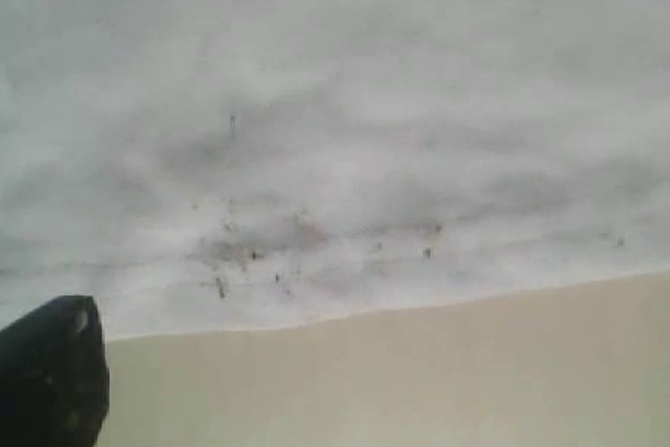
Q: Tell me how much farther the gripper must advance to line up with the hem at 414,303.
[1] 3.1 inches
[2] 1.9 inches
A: 2
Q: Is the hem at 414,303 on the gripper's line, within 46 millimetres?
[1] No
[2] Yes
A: 2
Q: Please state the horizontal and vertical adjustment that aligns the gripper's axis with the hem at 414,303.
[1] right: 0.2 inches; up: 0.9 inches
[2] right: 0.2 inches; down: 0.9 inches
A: 2
